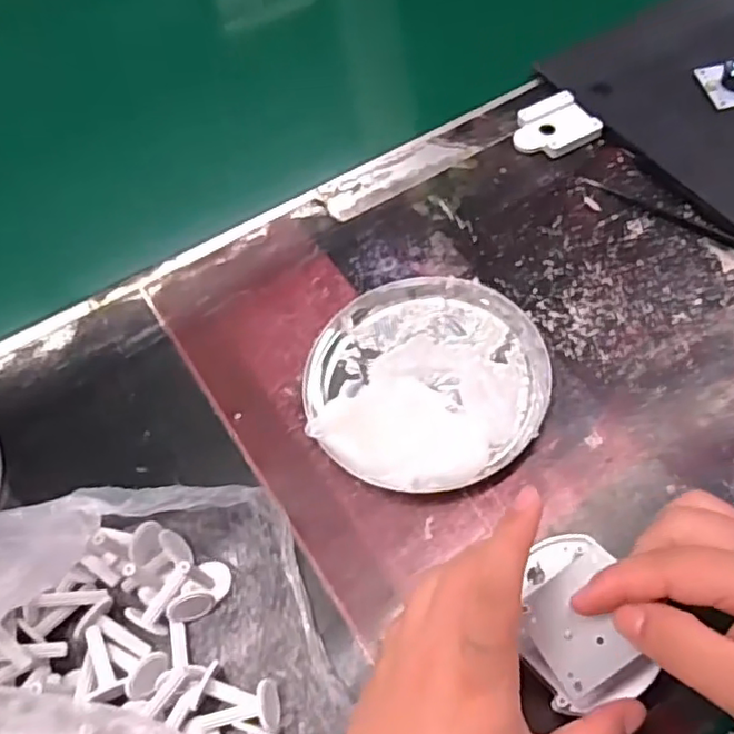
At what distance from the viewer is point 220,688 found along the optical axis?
0.302 metres

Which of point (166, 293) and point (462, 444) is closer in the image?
point (462, 444)

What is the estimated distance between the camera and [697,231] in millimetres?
396

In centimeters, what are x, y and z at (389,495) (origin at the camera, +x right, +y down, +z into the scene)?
(1.4, 6.5, 34.0)

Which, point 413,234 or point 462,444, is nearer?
point 462,444

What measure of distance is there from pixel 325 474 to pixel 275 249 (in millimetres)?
158

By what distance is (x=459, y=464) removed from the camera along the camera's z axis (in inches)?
13.16

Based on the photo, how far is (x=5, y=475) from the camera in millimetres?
388

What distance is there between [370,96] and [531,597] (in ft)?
3.078

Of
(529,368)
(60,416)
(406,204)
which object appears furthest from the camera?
(406,204)

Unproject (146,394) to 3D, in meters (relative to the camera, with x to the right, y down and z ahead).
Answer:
(-0.118, 0.017, 0.403)

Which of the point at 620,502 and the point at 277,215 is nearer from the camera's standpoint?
the point at 620,502

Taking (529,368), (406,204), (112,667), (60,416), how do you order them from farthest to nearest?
(406,204) > (60,416) > (529,368) > (112,667)

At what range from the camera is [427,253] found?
0.421m

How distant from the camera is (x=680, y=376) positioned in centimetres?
34.6

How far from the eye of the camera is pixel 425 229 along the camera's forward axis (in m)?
0.431

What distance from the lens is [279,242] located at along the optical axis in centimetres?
44.3

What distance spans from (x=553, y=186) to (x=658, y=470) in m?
0.205

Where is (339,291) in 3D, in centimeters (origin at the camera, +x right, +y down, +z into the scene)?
(-1.2, -4.4, 41.5)

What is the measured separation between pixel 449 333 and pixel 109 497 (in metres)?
0.190

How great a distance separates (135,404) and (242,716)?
0.597ft

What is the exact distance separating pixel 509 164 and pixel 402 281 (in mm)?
125

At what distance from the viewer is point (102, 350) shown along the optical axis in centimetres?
42.2
